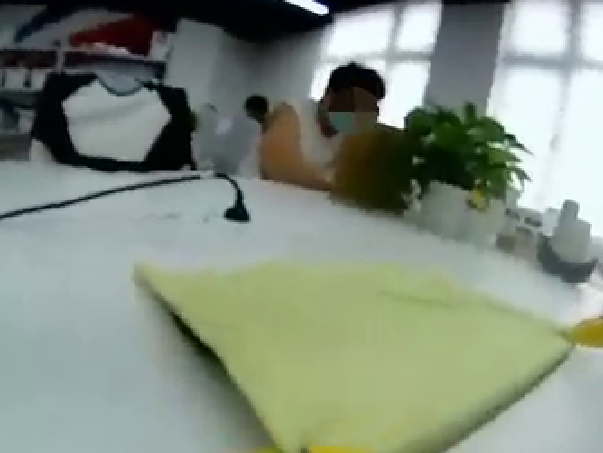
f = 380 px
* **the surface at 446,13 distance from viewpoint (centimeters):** 277
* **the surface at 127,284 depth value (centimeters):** 25
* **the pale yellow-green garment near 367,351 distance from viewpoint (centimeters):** 21
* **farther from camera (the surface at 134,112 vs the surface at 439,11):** surface at 439,11
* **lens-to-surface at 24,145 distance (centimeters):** 373
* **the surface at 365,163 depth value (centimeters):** 102
